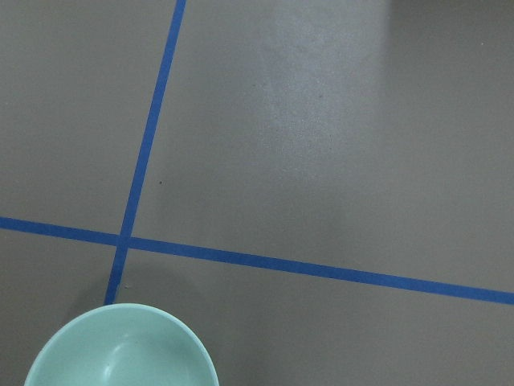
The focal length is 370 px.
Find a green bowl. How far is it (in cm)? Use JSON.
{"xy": [116, 345], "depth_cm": 30.1}
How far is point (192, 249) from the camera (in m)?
0.331
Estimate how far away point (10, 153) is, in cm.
34.5
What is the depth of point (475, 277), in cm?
33.1
